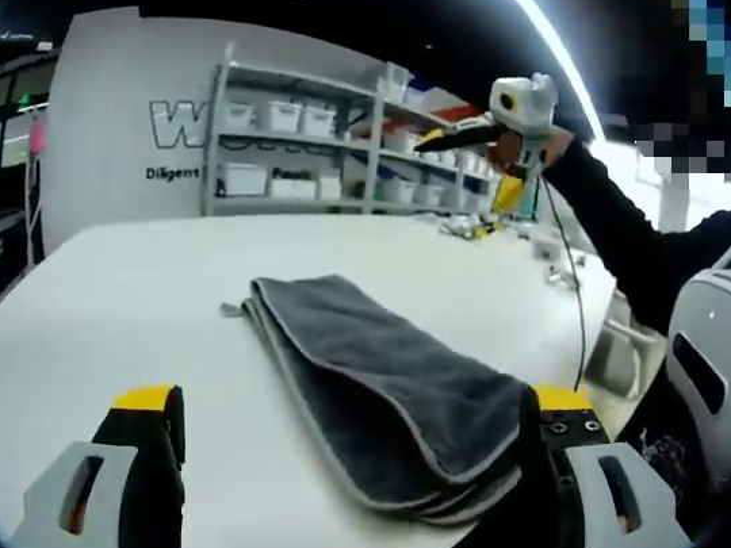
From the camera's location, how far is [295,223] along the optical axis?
3.381 ft

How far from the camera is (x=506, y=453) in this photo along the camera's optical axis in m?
0.169

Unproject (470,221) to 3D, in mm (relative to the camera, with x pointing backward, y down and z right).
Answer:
(-1277, -244, 496)

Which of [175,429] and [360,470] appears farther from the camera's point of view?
[360,470]

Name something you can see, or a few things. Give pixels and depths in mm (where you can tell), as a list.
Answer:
- towel (371, 394)
- smooth white table (114, 306): 300 mm

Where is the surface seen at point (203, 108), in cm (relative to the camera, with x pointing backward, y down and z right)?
(-202.7, -152.3, -147.9)

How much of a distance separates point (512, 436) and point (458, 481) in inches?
2.41

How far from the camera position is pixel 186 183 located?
2173 mm

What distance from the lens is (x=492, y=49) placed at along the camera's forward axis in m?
2.392

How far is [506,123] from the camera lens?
309mm

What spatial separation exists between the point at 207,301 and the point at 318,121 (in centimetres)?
220.8

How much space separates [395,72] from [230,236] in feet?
9.033

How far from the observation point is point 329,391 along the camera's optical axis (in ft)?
0.743

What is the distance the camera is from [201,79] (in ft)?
6.213

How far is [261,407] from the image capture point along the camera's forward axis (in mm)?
218

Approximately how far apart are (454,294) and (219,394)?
1.466 feet

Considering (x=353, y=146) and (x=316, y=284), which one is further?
(x=353, y=146)

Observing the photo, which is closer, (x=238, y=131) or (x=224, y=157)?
(x=238, y=131)
